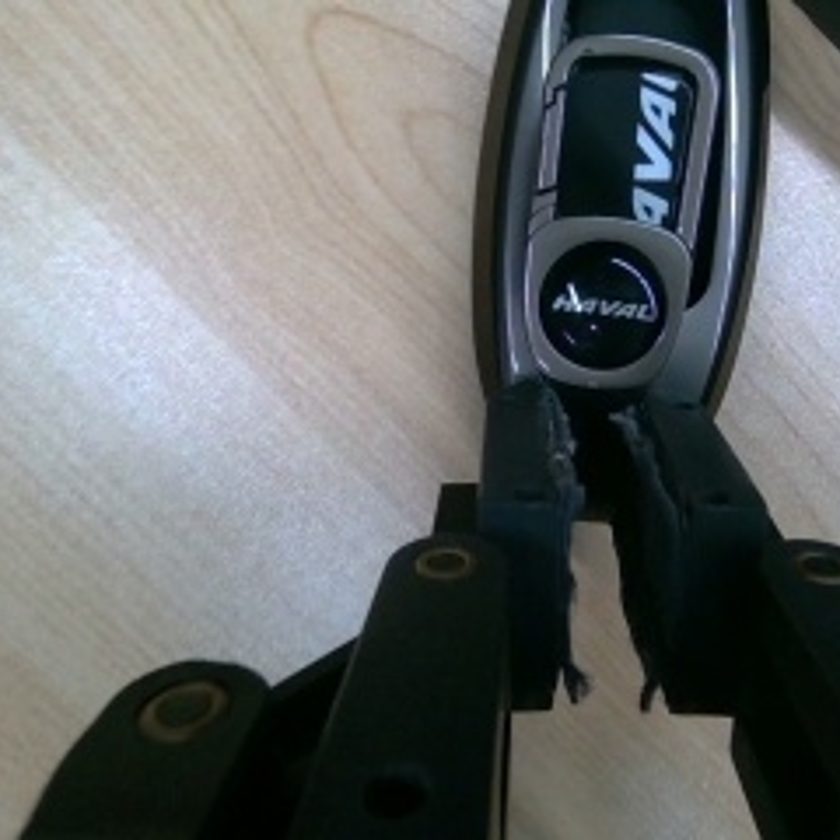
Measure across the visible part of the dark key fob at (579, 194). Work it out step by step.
Real size ~ 3.3 cm
Opposite edges: (481, 188), (761, 206)
Apparent size = sqrt((761 - 481)**2 + (206 - 188)**2) = 281 px
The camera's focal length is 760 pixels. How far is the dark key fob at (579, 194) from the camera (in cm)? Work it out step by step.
Distance from the camera = focal length * real size / apparent size = 760 * 3.3 / 281 = 8.9 cm
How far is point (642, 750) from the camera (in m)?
0.129
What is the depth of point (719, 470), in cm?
8.0
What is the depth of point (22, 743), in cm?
12.4
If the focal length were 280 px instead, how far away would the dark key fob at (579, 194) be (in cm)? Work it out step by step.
Distance from the camera = focal length * real size / apparent size = 280 * 3.3 / 281 = 3.3 cm
